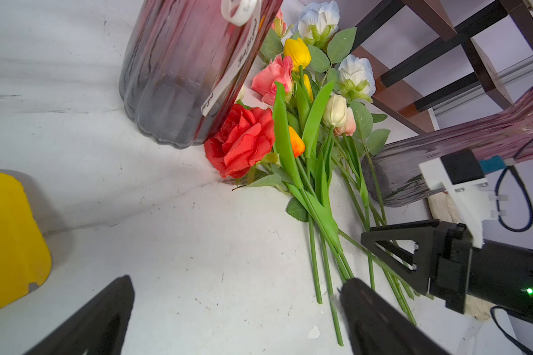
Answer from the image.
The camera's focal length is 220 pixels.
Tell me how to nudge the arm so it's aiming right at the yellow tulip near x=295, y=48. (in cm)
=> right: 7.9, up: 9.0
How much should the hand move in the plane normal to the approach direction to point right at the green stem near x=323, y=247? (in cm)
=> right: 10.6, down: 12.1
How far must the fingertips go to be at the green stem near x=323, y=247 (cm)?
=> 21.3
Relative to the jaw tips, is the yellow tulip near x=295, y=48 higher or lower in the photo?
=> higher
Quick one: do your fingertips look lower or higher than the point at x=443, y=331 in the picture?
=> higher
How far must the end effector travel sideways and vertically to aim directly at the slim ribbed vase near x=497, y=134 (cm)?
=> right: 30.9, up: 0.4
